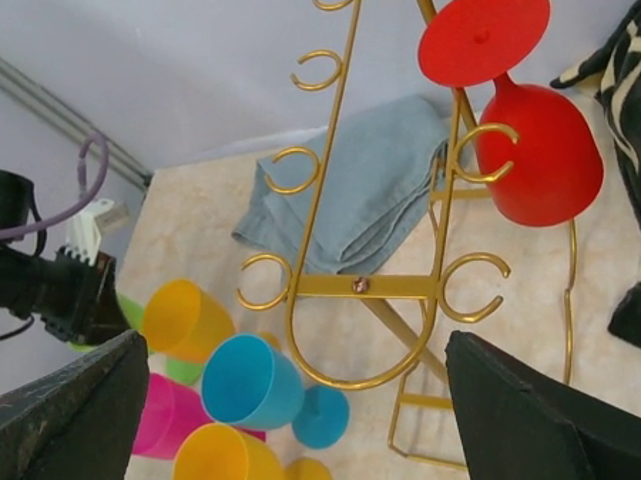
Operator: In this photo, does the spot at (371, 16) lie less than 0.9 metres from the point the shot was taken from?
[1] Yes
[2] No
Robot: 1
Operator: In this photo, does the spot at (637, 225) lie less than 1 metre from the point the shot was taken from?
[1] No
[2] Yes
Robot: 2
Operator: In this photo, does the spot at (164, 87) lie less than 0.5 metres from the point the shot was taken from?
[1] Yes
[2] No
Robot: 2
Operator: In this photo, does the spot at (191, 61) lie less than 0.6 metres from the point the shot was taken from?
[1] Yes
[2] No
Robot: 2
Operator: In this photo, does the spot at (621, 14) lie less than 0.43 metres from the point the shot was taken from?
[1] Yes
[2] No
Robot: 2
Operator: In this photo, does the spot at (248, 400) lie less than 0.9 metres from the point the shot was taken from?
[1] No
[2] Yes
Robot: 2
